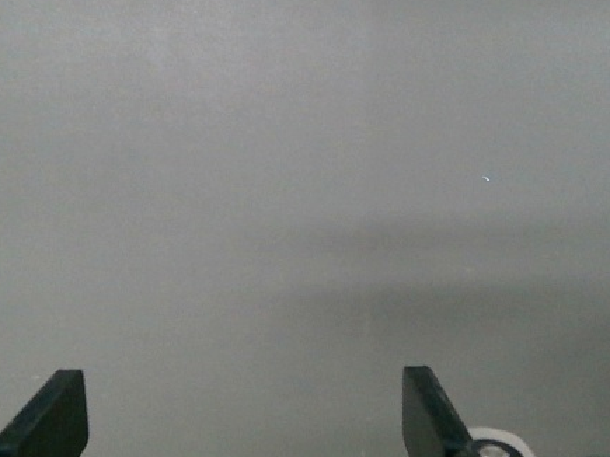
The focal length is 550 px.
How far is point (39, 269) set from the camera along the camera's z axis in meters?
0.59

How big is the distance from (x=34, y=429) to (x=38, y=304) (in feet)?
1.76

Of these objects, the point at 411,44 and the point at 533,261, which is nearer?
the point at 411,44

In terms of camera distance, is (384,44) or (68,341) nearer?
(384,44)

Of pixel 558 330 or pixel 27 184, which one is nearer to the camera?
pixel 27 184

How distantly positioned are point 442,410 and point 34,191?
0.55 m

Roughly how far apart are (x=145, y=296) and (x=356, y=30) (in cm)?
36.2

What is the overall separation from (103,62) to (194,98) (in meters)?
0.10

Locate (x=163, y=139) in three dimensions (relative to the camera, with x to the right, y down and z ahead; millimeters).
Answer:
(-148, -93, 559)

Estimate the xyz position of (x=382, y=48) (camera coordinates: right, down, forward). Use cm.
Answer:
(7.7, -18.2, 54.1)

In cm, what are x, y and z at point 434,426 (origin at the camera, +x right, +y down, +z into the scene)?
(2.8, 4.3, 12.3)

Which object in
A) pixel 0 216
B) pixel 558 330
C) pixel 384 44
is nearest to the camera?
pixel 384 44

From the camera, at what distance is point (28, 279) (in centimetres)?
59.2

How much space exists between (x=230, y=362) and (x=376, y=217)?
0.754 feet

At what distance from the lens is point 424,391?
0.447ft

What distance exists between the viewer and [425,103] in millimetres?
555

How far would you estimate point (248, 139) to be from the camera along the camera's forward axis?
56.0cm

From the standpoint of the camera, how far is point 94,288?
595 millimetres

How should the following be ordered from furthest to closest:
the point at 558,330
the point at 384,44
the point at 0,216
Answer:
the point at 558,330 > the point at 0,216 > the point at 384,44

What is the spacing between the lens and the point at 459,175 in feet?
1.88

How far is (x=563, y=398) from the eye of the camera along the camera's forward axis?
63.3cm

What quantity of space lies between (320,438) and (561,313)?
303 millimetres

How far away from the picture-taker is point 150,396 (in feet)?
2.05
